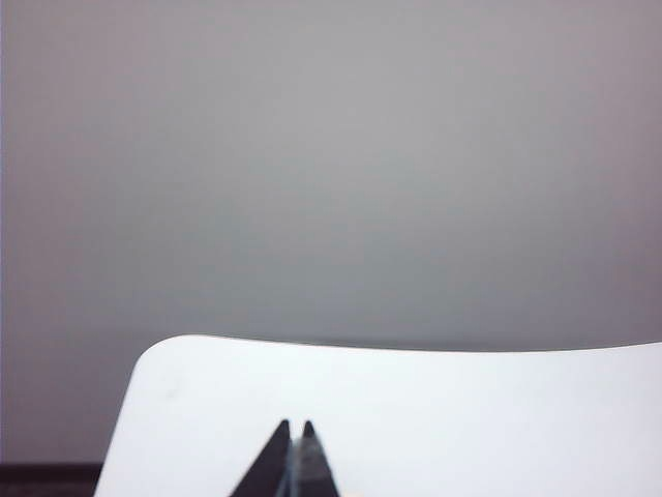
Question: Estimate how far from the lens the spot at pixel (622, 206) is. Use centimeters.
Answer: Its depth is about 87.9 centimeters.

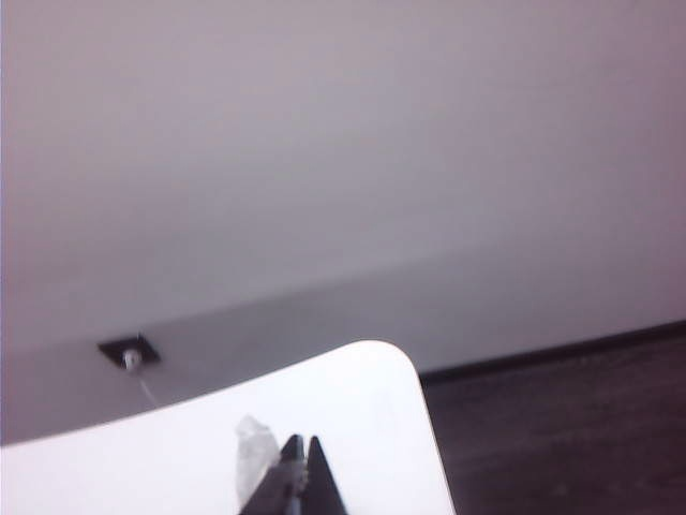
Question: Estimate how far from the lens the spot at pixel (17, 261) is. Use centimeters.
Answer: Its depth is about 76.5 centimeters.

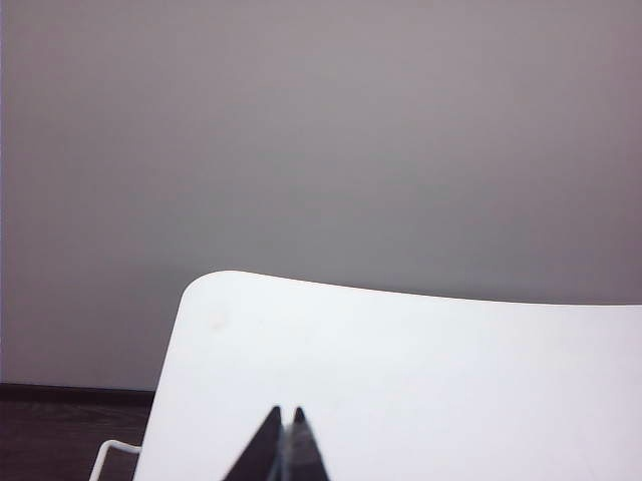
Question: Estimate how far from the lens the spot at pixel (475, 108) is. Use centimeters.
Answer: Its depth is about 75.5 centimeters.

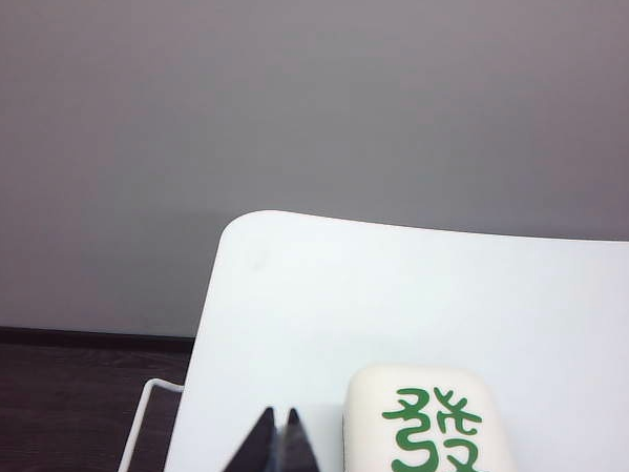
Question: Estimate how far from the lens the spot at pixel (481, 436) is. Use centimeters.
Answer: Its depth is about 24.4 centimeters.

